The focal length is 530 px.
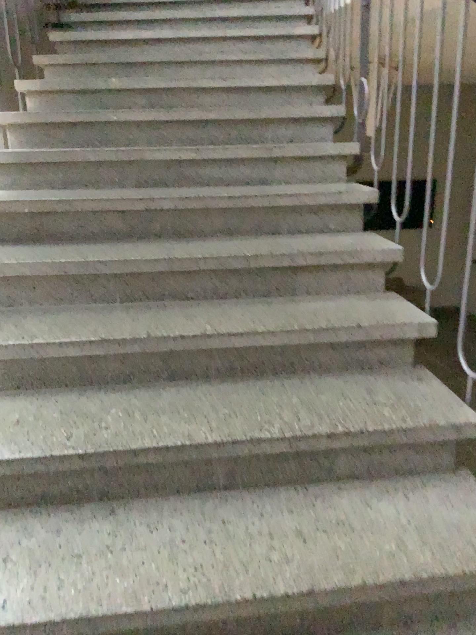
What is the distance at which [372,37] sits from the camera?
196 centimetres

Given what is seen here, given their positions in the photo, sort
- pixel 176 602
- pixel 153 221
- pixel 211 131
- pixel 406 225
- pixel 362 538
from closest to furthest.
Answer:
pixel 176 602 → pixel 362 538 → pixel 406 225 → pixel 153 221 → pixel 211 131

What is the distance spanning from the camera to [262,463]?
4.26ft

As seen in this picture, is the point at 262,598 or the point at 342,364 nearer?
the point at 262,598

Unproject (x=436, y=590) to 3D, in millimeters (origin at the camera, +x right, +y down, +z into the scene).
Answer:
(399, 560, 1059)

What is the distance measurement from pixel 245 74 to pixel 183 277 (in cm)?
167

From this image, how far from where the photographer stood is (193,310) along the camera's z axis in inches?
66.2

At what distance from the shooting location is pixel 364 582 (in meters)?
1.06

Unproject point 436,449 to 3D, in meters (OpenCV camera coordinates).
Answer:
(0.50, 0.35, 1.33)

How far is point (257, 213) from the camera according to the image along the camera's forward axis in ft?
6.53

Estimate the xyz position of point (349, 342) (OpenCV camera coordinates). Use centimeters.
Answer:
(33, 9, 154)

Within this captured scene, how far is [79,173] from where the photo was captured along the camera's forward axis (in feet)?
7.30

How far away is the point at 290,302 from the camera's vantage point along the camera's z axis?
172 centimetres

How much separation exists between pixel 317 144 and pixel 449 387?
1.24 metres

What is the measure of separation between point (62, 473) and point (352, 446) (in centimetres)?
70

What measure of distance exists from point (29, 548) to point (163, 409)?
0.44 m

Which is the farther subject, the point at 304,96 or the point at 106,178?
the point at 304,96

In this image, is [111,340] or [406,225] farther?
[406,225]

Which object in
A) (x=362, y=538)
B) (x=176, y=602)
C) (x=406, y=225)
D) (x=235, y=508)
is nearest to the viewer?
(x=176, y=602)

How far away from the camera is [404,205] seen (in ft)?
6.03

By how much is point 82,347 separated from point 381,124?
1.29 m

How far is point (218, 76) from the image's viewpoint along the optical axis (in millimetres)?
2881

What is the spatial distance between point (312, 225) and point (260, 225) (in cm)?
20
